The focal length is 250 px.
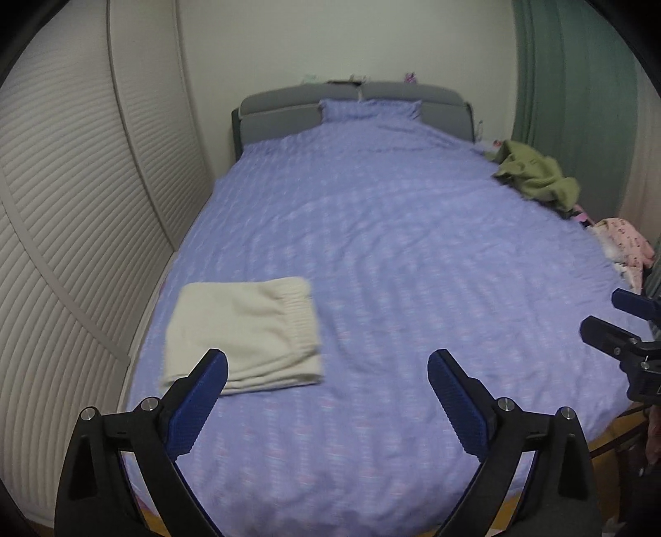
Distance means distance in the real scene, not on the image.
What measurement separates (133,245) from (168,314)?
86.7 cm

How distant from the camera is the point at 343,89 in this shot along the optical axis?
1.452m

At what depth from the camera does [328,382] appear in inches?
16.61

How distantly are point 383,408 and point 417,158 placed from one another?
119.0cm

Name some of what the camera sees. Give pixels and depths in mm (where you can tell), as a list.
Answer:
- pillow (371, 109): 1418 mm
- purple bed cover (392, 255): 611 mm
- ribbed white wardrobe (74, 231)
- olive green garment (533, 173)

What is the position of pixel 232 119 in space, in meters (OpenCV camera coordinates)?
(-0.709, -1.220, 1.544)

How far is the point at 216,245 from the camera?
717mm

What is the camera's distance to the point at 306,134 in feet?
4.394

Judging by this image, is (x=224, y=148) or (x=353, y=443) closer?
(x=353, y=443)

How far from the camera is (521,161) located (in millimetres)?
863

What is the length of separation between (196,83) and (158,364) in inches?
84.96

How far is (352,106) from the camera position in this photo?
1.422 metres

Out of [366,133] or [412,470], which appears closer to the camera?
[412,470]

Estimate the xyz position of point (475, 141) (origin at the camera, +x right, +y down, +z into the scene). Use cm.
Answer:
(134.2, -125.2, 173.7)

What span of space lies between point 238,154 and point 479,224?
1661mm

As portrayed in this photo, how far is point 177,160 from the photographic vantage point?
1.446 metres

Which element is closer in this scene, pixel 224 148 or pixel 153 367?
pixel 153 367

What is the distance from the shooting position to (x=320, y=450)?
339 millimetres
